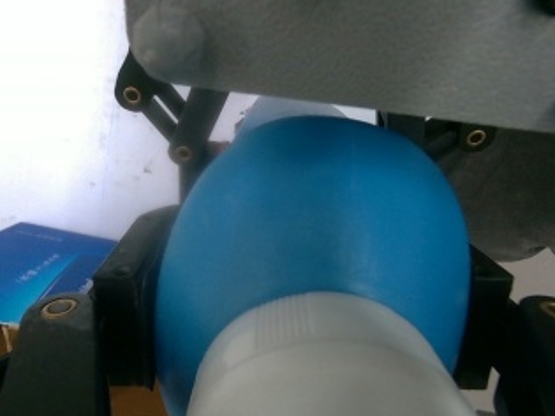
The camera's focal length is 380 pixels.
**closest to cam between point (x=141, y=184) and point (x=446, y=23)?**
Point (x=446, y=23).

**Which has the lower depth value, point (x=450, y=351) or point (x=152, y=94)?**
Point (x=450, y=351).

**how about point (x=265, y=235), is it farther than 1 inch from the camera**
Yes.

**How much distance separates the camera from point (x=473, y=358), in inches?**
3.2 inches.

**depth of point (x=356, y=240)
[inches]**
2.6 inches.

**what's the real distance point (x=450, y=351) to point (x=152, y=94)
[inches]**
3.4 inches.

